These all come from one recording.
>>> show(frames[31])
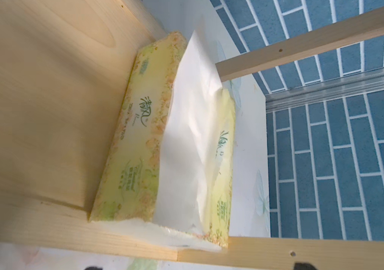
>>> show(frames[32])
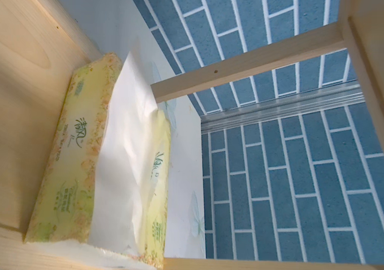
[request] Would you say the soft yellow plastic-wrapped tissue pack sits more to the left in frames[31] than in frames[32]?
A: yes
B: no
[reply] B
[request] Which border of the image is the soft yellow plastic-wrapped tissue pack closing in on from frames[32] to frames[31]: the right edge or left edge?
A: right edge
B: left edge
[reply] A
